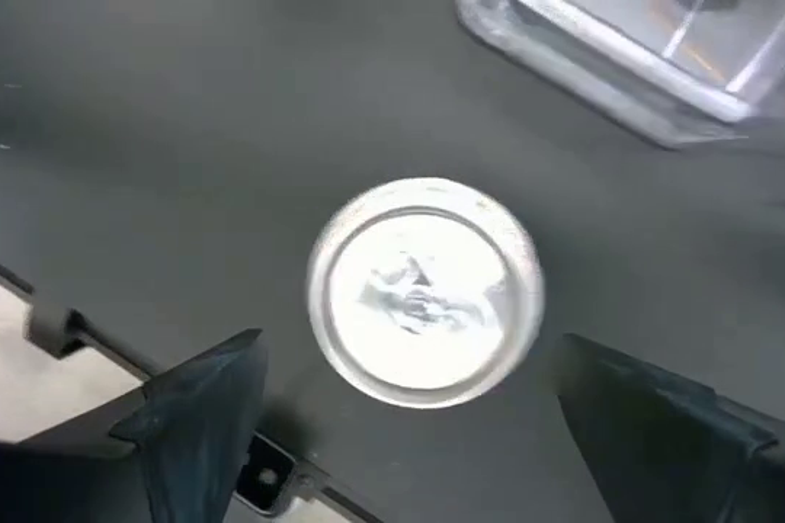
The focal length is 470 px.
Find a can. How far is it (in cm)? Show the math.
Position in the image: (425, 275)
Endpoints: (425, 179), (425, 407)
Size in the image = 407 - 179 = 228 px
Real size: about 6.6 cm
Depth = focal length * real size / size in the image = 470 * 6.6 / 228 = 13.6 cm
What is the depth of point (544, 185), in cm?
22.8
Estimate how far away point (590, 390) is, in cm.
9.0
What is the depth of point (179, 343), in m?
0.284
